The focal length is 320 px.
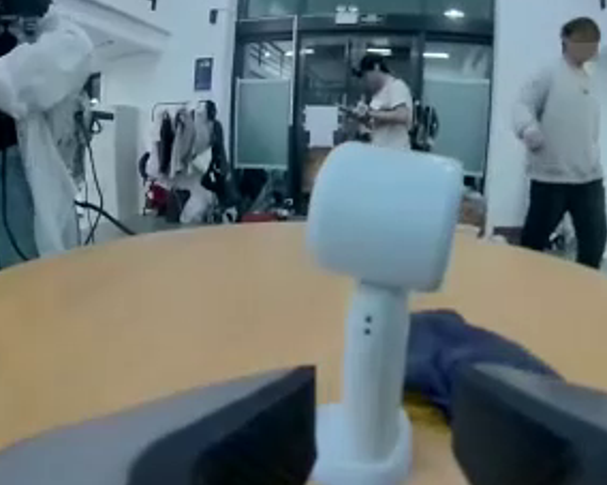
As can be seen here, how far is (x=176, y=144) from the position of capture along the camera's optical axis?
368.6 cm

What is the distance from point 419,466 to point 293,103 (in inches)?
159.17

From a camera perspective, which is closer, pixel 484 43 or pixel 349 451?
pixel 349 451

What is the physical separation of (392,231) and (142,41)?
187.50 inches

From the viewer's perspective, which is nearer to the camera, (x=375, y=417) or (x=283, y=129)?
(x=375, y=417)

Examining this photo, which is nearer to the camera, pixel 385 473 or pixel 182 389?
pixel 385 473

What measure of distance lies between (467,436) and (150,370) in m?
0.257

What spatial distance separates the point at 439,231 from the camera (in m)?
0.117

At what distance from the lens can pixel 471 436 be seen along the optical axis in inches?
3.10

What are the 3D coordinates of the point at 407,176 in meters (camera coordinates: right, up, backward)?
(0.041, 0.026, -0.121)

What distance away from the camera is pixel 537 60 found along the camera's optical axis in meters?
2.577

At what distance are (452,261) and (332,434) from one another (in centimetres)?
38.6

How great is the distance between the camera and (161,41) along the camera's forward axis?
382.0cm

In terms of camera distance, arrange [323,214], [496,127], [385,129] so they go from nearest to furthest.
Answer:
[323,214]
[385,129]
[496,127]

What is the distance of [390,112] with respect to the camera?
2196mm

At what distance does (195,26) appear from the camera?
11.951ft

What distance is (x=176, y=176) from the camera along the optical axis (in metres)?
3.784

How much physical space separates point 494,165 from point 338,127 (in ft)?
6.166

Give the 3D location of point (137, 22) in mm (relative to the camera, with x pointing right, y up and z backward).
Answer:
(-2167, 2624, -3381)

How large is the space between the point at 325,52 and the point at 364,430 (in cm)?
412.6

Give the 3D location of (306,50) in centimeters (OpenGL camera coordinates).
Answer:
(-3.4, 235.1, -358.2)

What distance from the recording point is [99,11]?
9.504 ft

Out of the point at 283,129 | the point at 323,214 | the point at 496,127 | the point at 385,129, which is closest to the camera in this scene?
the point at 323,214
